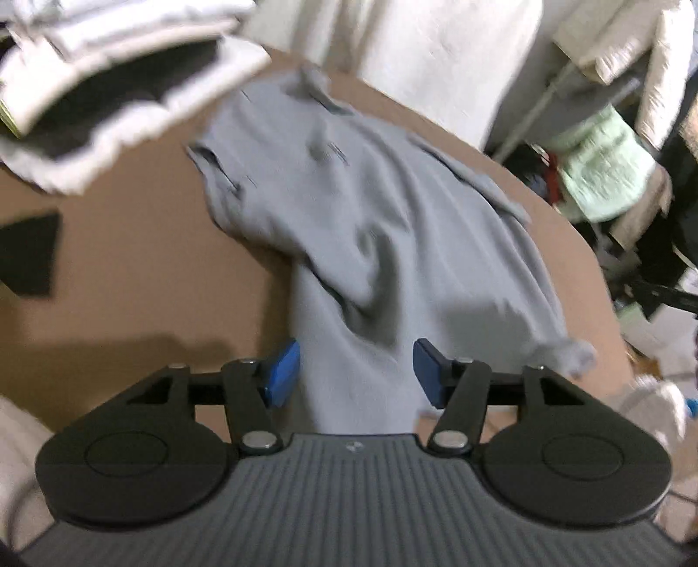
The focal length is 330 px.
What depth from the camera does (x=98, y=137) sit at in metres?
0.233

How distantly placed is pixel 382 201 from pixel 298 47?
0.729 meters

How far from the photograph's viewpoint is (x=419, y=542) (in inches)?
1.48

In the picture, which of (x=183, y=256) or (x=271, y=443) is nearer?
(x=271, y=443)

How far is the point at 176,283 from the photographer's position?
0.775ft

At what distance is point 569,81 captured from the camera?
0.729 meters

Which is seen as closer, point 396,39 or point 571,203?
point 396,39

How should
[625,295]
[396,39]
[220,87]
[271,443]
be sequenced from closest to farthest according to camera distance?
1. [271,443]
2. [220,87]
3. [396,39]
4. [625,295]

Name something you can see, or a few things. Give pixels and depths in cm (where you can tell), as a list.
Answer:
- grey shirt (374, 209)
- brown bench (130, 261): 22.4 cm

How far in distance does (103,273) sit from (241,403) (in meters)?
0.221

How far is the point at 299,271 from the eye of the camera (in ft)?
0.910

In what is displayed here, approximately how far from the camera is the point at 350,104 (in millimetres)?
543

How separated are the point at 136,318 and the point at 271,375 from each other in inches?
6.85

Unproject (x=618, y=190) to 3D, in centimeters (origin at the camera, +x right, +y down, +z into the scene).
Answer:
(98.0, -35.9, 87.2)

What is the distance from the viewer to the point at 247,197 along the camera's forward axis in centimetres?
28.8

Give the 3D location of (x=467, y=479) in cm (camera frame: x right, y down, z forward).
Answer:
(2.1, 3.6, 5.1)

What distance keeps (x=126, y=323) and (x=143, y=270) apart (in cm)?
4.9

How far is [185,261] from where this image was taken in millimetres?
249
